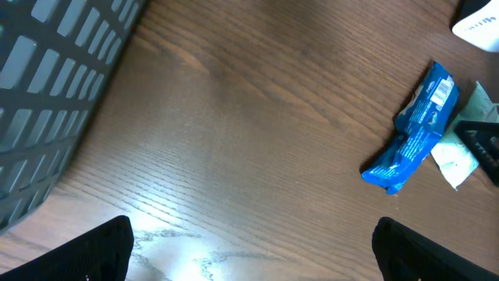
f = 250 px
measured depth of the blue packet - 30 cm
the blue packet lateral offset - right by 20 cm
